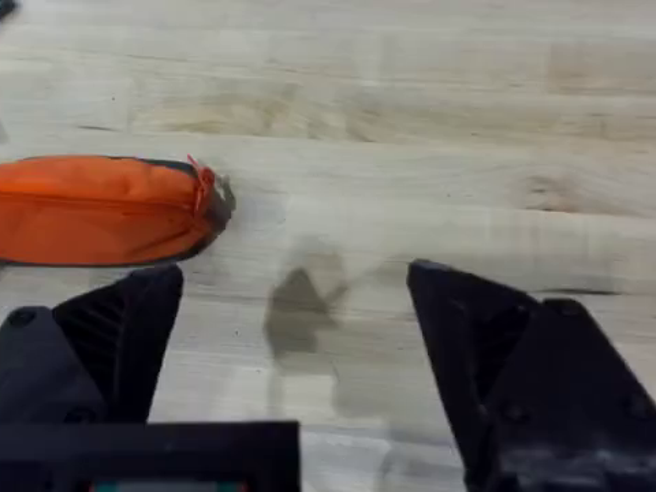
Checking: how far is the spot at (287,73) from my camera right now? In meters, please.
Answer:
0.405
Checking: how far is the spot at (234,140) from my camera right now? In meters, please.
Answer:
0.403
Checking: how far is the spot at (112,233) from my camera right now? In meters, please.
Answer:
0.340
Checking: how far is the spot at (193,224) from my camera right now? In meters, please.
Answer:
0.353
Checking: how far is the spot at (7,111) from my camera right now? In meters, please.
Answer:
0.416
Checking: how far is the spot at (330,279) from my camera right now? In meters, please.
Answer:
0.388
